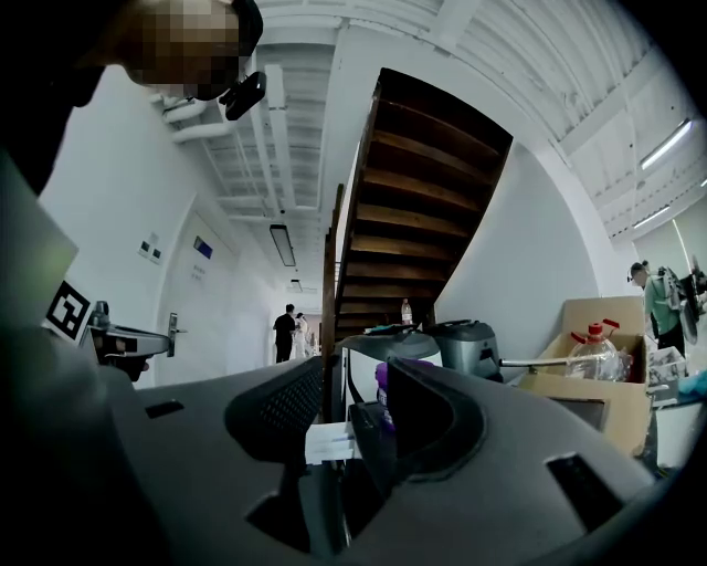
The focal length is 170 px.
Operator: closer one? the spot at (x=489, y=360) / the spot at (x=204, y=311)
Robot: The spot at (x=489, y=360)
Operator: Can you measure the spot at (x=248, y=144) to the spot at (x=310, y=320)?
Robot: 4.428 metres
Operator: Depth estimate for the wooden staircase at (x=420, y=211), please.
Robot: 1.356 metres
